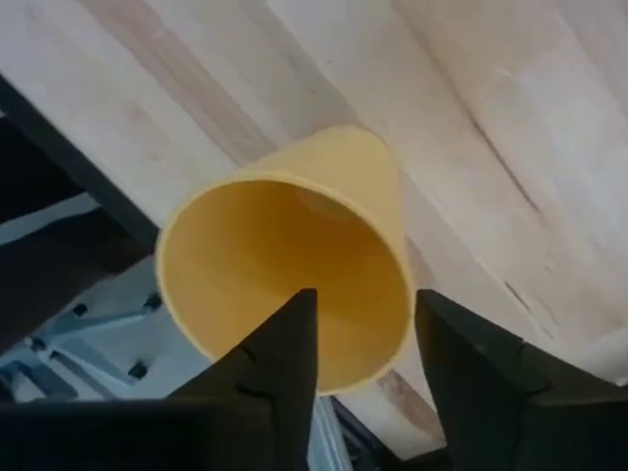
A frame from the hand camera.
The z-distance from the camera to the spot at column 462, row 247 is 225 millimeters.
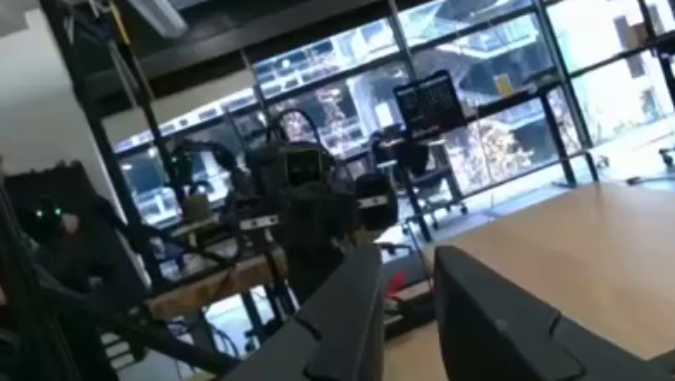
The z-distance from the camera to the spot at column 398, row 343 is 749 millimeters.
